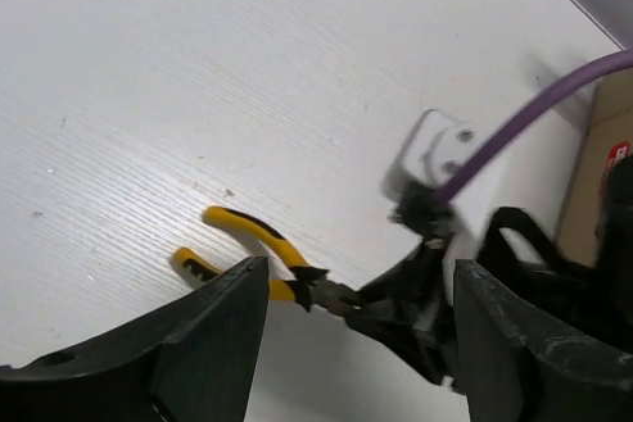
The gripper tips — how far from the pliers at pixel <307, 287> in mm? Tell me briefly.
Answer:
The gap between the jaw tips and the pliers at pixel <307, 287> is about 202 mm.
